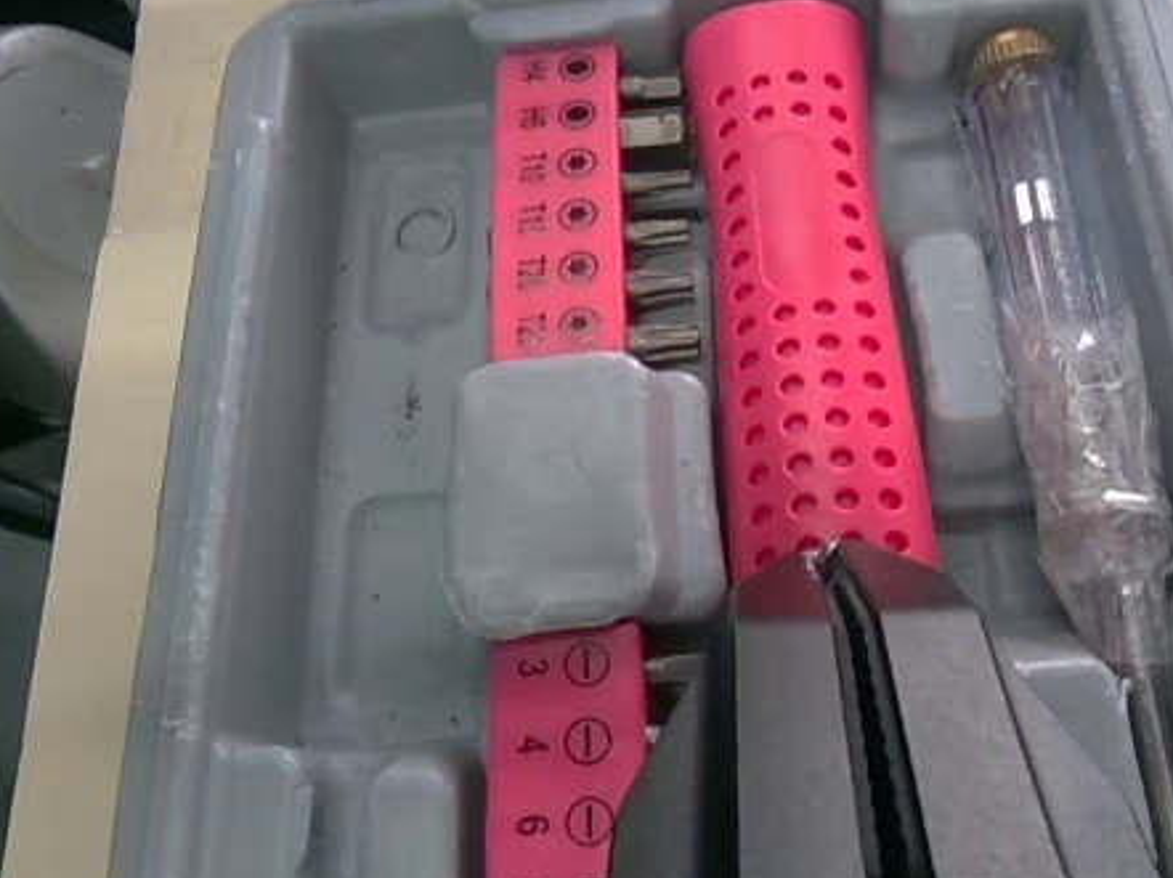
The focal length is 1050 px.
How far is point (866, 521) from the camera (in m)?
0.108
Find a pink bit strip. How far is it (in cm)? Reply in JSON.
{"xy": [566, 200], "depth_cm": 13.0}
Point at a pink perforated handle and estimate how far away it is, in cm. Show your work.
Position in the image: (800, 303)
Opposite edges: (714, 294), (886, 279)
Span in the image = √((886 - 714)² + (294 - 279)²) = 173 px
Actual span ≈ 2.0 cm
Depth = focal length · actual span / span in the image = 1050 · 2.0 / 173 = 12.1 cm
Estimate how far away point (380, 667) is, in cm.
11.8
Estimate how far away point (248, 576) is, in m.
0.116
